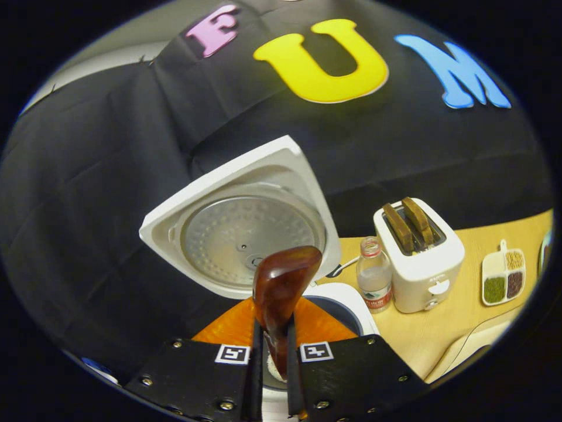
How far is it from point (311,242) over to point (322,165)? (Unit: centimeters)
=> 36.8
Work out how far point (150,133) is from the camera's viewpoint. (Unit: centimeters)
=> 63.2
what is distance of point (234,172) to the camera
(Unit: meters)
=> 0.169
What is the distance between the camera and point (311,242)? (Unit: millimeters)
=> 226
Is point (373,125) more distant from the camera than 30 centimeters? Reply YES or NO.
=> YES
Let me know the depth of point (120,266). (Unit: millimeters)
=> 546
